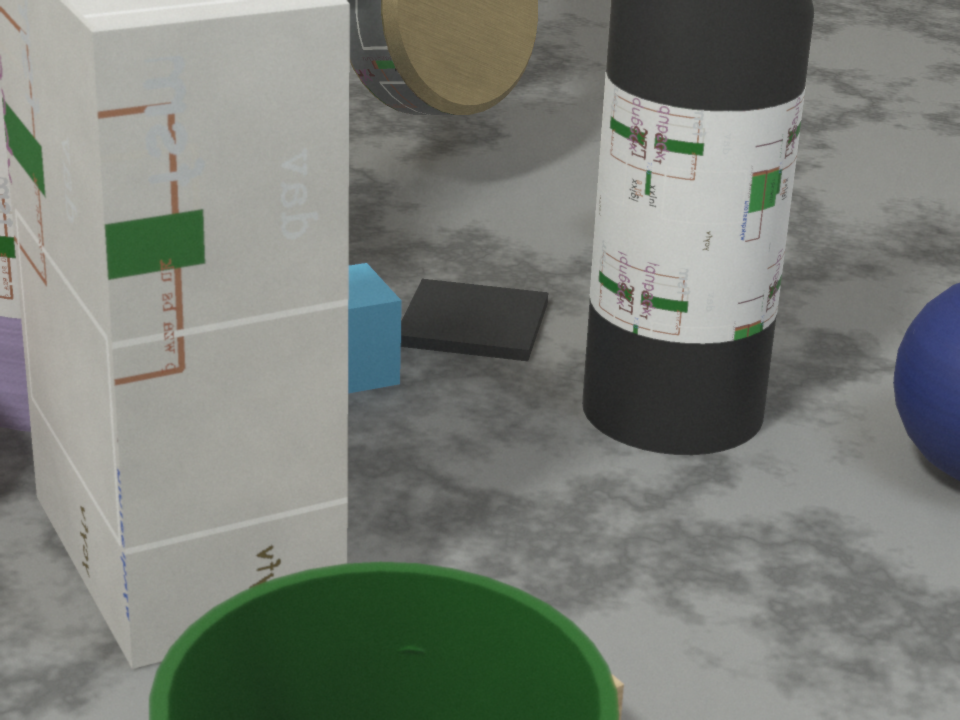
distance the box @ (182, 292) to the surface at (546, 169): 0.381 m
which nearer the box @ (182, 292) vs the tile @ (473, 319): the box
the surface at (834, 672) range from camera: 0.486 m
